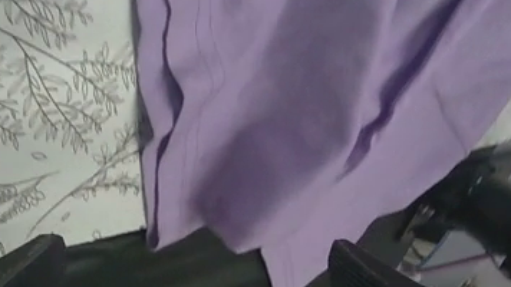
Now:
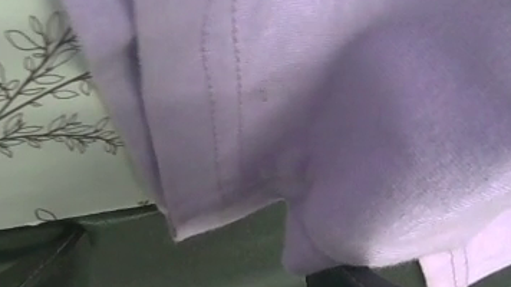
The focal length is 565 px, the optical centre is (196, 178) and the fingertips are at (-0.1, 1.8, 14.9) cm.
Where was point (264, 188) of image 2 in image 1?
[200, 215]
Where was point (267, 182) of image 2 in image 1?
[202, 212]
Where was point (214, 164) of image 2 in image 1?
[179, 200]
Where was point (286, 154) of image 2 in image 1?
[215, 190]
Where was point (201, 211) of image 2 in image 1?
[170, 230]
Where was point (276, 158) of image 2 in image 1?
[210, 193]
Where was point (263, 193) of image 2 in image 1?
[199, 218]
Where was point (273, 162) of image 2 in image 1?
[209, 196]
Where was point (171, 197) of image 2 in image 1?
[160, 220]
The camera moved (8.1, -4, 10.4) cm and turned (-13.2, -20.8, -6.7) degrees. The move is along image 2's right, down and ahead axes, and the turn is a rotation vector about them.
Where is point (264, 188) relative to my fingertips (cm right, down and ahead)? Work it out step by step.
Match in image 1: (200, 215)
Lens distortion: small
Without the rotation = (200, 215) rotated by (13.2, 20.8, 6.7) degrees = (420, 94)
Disparity in x = 420 - 264 = 156 px
Pixels from centre = 420 - 196 = 224 px
Depth = (focal length * move right - pixels from centre * move ahead) / disparity = (565 * 8.1 - 224 * 10.4) / 156 = (4576.5 - 2329.6) / 156 = 2246.9 / 156 = 14.4 cm
Right of the camera = (x - centre x) * depth / focal length = (264 - 196) * 14.4 / 565 = 1.7 cm
Down from the camera = (y - centre y) * depth / focal length = (188 - 178) * 14.4 / 565 = 0.3 cm
Offset = (right, down, depth) - fingertips = (1.7, 0.3, 14.4) - (-0.1, 1.8, 14.9) = (1.8, -1.5, -0.5) cm
Between the fingers? maybe
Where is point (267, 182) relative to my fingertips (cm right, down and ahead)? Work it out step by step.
Match in image 1: (202, 212)
Lens distortion: small
Without the rotation = (202, 212) rotated by (13.2, 20.8, 6.7) degrees = (423, 91)
Disparity in x = 423 - 267 = 156 px
Pixels from centre = 423 - 196 = 227 px
Depth = (focal length * move right - pixels from centre * move ahead) / disparity = (565 * 8.1 - 227 * 10.4) / 156 = (4576.5 - 2360.8) / 156 = 2215.7 / 156 = 14.2 cm
Right of the camera = (x - centre x) * depth / focal length = (267 - 196) * 14.2 / 565 = 1.8 cm
Down from the camera = (y - centre y) * depth / focal length = (182 - 178) * 14.2 / 565 = 0.1 cm
Offset = (right, down, depth) - fingertips = (1.8, 0.1, 14.2) - (-0.1, 1.8, 14.9) = (1.9, -1.7, -0.7) cm
Between the fingers? maybe
